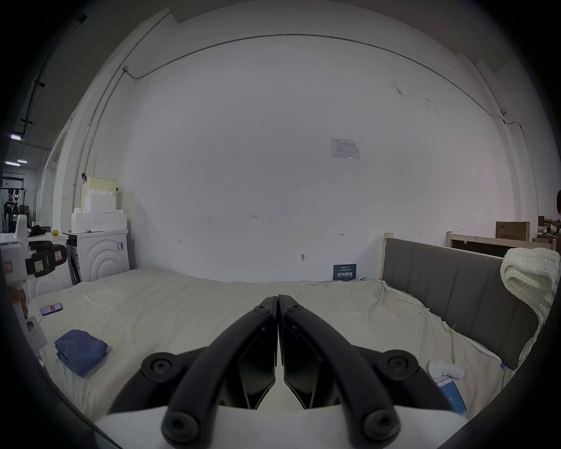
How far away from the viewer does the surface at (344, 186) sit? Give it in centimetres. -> About 111.7 centimetres
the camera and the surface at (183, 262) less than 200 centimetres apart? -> Yes
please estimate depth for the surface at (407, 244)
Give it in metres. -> About 0.754 metres
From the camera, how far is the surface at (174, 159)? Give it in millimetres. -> About 1186 millimetres
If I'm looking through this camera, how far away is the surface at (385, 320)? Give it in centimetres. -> About 52.3 centimetres
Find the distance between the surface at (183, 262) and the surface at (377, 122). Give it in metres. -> About 2.013 metres
